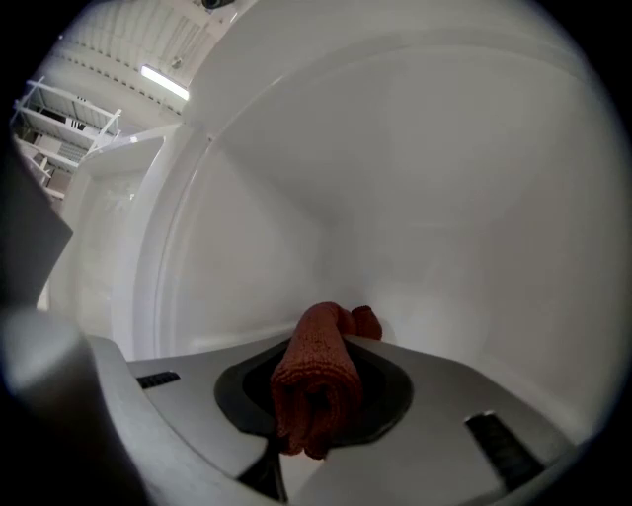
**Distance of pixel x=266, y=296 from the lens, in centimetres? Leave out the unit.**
13.1

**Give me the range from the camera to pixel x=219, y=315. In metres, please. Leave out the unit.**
0.096

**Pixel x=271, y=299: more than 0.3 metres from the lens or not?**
No.

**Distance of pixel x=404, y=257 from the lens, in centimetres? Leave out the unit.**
14.3

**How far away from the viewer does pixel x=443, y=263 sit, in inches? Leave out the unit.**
4.8

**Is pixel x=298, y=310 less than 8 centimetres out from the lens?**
No.

